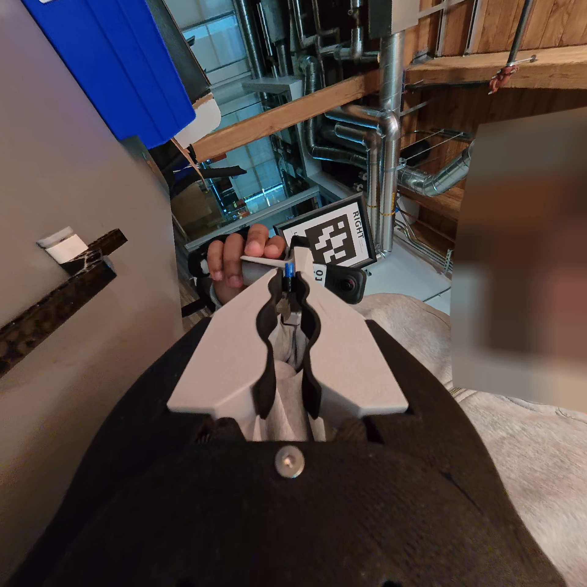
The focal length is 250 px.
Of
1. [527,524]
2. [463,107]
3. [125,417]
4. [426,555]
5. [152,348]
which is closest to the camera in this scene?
[426,555]

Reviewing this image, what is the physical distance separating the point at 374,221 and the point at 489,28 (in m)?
1.821

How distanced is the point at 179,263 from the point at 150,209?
9.826 feet

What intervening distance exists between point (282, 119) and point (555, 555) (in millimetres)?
3081

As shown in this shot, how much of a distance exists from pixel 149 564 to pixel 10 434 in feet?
0.212

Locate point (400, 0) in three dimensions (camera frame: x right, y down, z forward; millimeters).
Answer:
(814, -2240, 1883)

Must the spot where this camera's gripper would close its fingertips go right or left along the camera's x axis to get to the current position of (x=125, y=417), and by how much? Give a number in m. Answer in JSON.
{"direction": "left", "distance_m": 0.042}

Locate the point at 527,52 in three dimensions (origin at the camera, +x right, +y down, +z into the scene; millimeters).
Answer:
(1790, -1841, 1881)

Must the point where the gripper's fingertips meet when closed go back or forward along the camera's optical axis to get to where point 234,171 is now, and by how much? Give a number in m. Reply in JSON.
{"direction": "forward", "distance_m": 1.822}

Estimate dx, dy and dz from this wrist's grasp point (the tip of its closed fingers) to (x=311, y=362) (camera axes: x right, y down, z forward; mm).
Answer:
(6, 36, -76)

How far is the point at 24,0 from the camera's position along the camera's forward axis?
223mm

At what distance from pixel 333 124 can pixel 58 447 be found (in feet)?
14.062

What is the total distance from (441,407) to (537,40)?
3193mm

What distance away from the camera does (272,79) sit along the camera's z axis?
4.557 metres

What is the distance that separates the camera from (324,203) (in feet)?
14.784

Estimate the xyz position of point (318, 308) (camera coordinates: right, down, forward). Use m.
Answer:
(0.010, 0.006, 0.100)

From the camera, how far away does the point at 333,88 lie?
99.78 inches

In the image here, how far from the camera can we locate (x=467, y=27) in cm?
221.8

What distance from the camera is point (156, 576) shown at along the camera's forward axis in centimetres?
3.7

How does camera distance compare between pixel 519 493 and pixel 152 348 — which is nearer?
pixel 152 348

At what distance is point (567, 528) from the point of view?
196mm

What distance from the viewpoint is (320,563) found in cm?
3.8

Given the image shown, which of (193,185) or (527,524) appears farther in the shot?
(193,185)

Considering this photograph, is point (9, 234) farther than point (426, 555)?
Yes

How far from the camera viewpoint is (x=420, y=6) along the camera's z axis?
7.852ft

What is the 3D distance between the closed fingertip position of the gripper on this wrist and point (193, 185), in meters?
4.570

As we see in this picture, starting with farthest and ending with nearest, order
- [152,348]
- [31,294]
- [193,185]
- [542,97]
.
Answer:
[193,185] → [542,97] → [152,348] → [31,294]
